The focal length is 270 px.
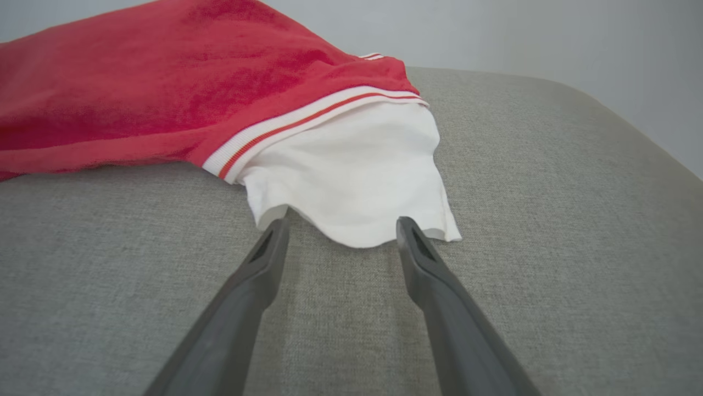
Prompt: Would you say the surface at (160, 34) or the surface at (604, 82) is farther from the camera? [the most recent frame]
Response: surface at (604, 82)

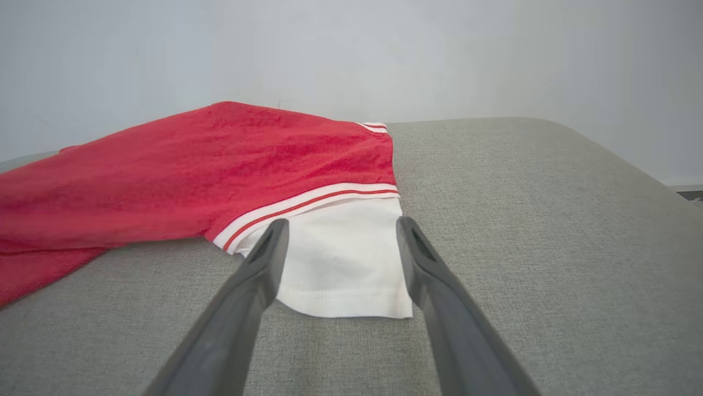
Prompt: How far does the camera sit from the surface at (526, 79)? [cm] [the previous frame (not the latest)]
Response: 34.4

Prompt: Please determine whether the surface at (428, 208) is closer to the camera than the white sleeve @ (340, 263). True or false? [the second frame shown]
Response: false

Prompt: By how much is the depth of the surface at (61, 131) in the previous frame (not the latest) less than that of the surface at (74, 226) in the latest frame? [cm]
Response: 6.1

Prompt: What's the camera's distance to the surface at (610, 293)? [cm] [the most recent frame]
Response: 16.7

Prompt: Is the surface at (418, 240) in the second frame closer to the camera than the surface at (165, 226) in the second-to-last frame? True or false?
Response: true

